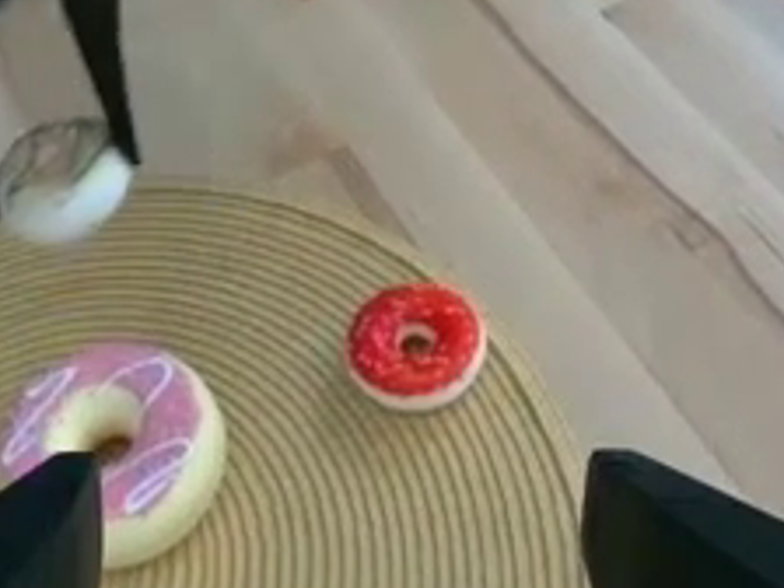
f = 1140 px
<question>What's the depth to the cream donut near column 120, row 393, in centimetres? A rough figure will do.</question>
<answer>Its depth is about 40 centimetres.</answer>
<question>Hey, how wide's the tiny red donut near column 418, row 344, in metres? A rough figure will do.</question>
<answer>About 0.05 metres, judging by the image.</answer>
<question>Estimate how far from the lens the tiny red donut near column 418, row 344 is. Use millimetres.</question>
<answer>About 411 millimetres.</answer>
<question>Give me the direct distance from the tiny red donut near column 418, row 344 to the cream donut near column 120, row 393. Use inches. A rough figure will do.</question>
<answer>~4 inches</answer>
